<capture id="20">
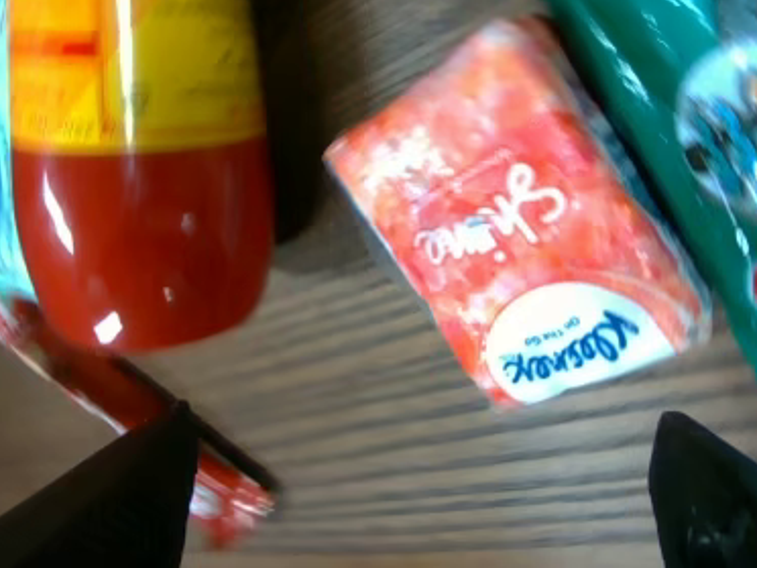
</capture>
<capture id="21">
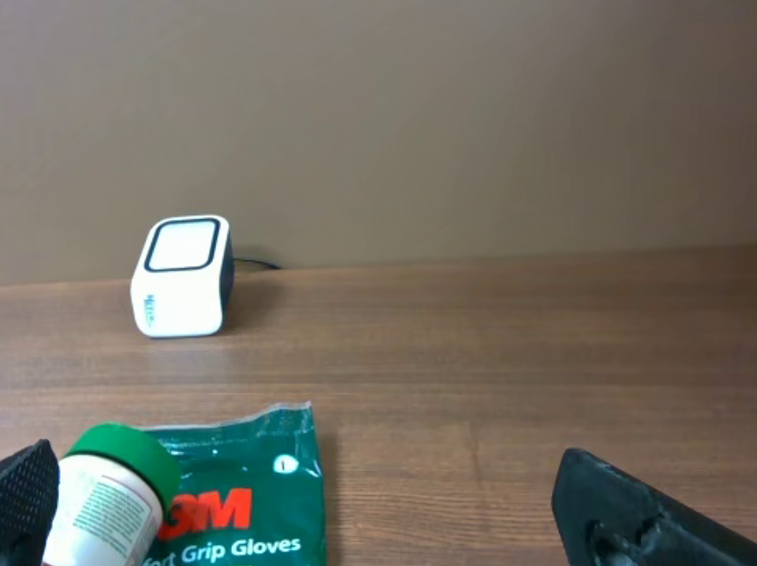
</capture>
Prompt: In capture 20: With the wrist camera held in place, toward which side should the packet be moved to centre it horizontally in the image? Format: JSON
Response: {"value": "left"}

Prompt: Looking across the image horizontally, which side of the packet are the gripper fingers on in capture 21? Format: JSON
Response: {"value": "right"}

